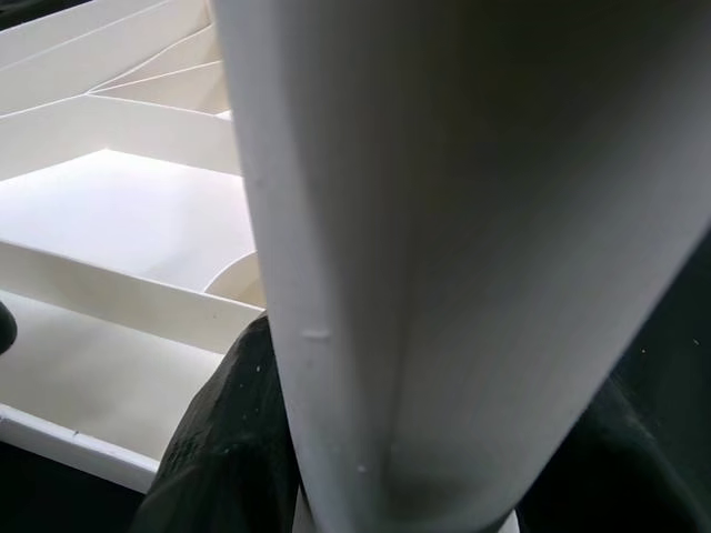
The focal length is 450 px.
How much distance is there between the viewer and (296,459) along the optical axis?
0.065 meters

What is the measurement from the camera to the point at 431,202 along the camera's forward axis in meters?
0.049

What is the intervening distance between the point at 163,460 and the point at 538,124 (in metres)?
0.060

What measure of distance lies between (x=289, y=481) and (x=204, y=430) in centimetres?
1.4

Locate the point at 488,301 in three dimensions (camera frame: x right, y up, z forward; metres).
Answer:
(0.016, -0.005, 0.055)

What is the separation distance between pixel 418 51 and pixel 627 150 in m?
0.024

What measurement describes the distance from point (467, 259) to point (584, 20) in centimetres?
2.5

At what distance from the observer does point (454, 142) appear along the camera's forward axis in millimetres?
46

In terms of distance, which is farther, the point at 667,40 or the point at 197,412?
the point at 197,412

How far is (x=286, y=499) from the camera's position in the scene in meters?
0.061

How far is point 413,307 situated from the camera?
56 millimetres

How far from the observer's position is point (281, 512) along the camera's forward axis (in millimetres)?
60

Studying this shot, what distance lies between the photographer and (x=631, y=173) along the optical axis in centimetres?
4.8

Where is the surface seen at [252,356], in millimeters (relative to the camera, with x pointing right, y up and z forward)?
(-15, -14, 66)

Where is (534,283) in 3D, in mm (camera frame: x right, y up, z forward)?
(21, -3, 54)

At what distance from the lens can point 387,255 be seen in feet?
0.175

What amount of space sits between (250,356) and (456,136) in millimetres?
42

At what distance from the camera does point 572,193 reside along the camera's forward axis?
48mm

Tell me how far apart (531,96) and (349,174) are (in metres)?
0.020
